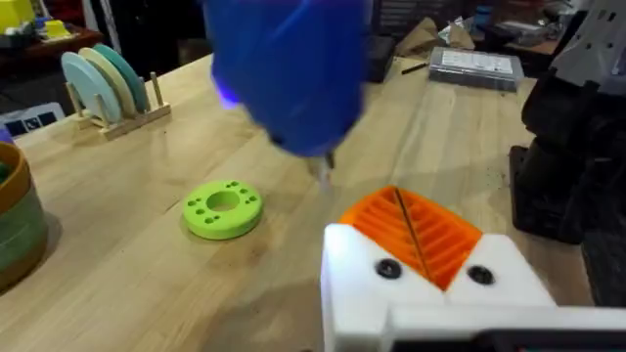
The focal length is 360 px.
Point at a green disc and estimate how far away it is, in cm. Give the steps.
Position in the image: (222, 205)
Endpoints: (184, 209), (261, 209)
Size in the image = 261 - 184 = 77 px
Real size ≈ 8.5 cm
Distance from the camera = focal length · real size / size in the image = 360 · 8.5 / 77 = 39.7 cm
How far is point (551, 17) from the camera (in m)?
1.61
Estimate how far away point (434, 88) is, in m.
0.77
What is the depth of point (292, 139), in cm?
12.0
